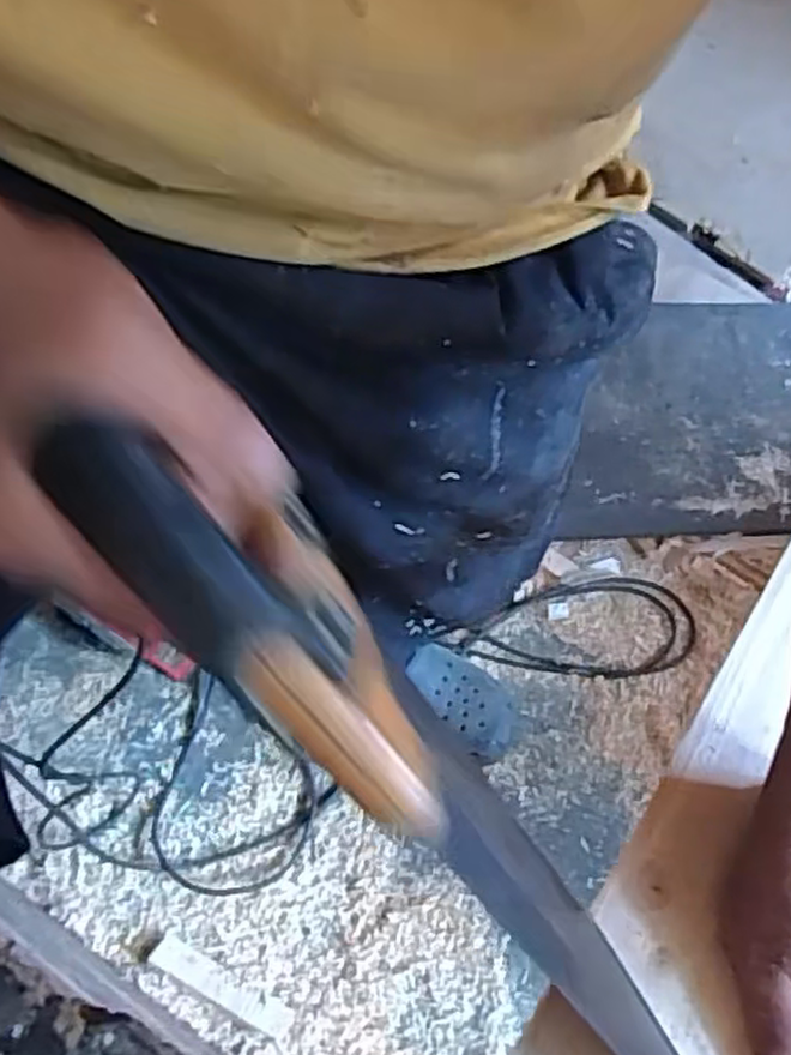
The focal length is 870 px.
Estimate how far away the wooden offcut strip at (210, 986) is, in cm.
103.8
